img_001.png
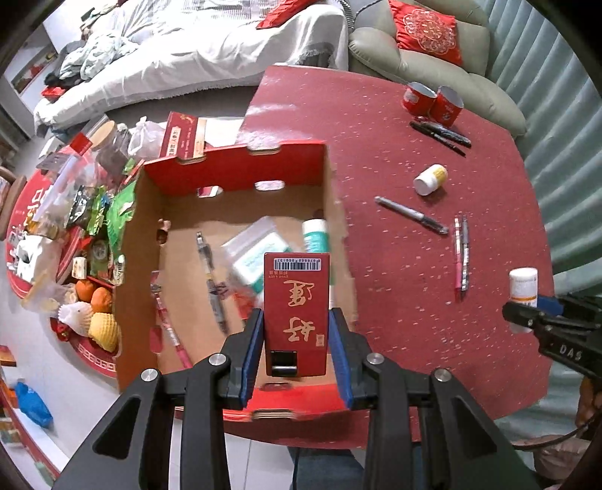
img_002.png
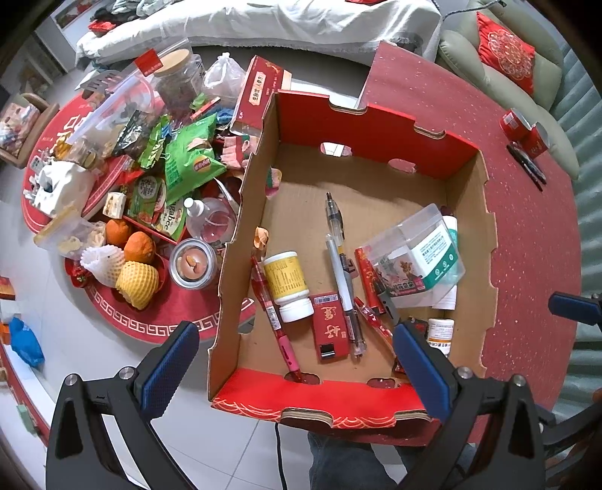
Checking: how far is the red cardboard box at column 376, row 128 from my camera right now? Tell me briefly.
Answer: Roughly 21.2 centimetres.
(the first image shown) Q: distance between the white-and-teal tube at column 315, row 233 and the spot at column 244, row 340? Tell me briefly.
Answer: That's roughly 20.1 centimetres.
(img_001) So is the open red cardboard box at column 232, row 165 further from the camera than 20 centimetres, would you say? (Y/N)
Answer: Y
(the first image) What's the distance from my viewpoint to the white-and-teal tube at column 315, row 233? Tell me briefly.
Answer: 27.6 centimetres from the camera.
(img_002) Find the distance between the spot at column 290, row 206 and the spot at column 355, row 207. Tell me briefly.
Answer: Estimated: 7.6 centimetres.
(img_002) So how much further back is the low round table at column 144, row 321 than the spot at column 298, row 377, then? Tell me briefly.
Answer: Around 20.4 centimetres deeper.
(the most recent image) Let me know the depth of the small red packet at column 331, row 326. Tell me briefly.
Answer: Roughly 22.2 centimetres.
